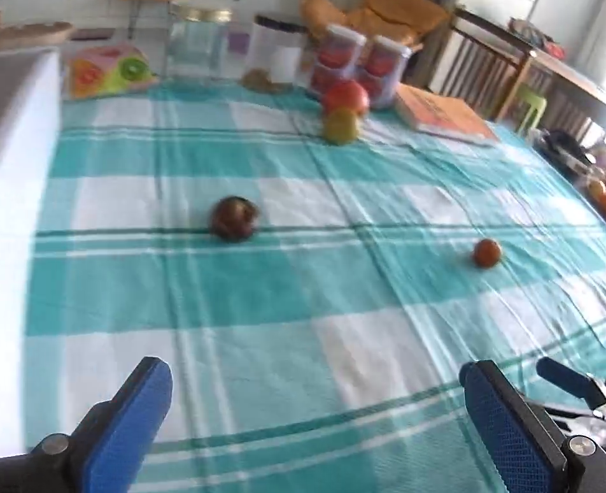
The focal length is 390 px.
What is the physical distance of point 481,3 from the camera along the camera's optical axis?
210.8 cm

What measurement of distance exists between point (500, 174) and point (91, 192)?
0.588m

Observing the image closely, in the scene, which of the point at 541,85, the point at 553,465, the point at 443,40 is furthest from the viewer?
the point at 541,85

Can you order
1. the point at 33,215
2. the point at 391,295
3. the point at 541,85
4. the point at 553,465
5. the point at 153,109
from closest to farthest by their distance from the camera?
the point at 553,465
the point at 33,215
the point at 391,295
the point at 153,109
the point at 541,85

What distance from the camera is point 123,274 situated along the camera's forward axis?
0.262 m

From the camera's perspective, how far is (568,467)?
0.197 feet

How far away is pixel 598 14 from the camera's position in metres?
2.205

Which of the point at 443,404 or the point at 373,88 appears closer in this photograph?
the point at 443,404

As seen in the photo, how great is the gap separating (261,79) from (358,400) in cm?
47.7

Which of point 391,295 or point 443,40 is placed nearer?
point 391,295

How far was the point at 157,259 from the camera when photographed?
0.922ft

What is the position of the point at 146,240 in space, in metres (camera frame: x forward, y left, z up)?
(0.291, 0.123, 0.005)

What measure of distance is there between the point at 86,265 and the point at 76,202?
7.5 cm

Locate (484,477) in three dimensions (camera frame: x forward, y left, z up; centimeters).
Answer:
(21.2, -12.2, -15.6)

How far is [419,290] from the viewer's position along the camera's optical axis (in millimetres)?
332

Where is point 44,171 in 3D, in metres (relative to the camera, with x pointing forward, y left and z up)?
(0.290, 0.229, 0.067)

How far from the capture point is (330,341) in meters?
0.270

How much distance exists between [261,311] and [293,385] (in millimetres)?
60

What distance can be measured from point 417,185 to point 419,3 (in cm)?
218.4

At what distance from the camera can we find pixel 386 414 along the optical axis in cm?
23.6

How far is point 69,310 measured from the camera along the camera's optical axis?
0.227m

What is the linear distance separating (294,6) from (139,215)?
287.6cm
